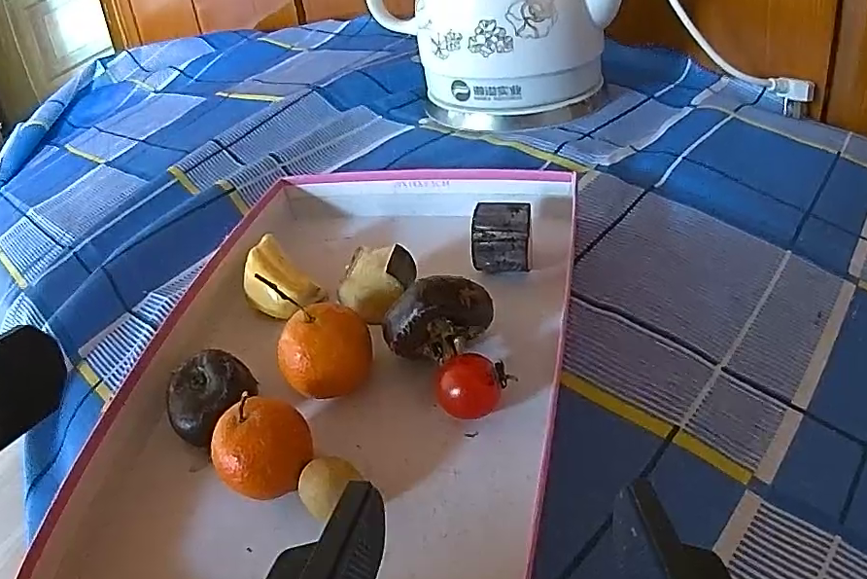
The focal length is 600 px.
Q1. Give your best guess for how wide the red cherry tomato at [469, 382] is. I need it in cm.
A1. 2.6 cm

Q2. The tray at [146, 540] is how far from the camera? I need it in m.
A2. 0.205 m

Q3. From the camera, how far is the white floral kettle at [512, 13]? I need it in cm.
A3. 37.9 cm

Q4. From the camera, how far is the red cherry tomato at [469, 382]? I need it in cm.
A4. 22.8 cm

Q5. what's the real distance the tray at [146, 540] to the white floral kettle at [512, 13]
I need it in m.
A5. 0.389 m

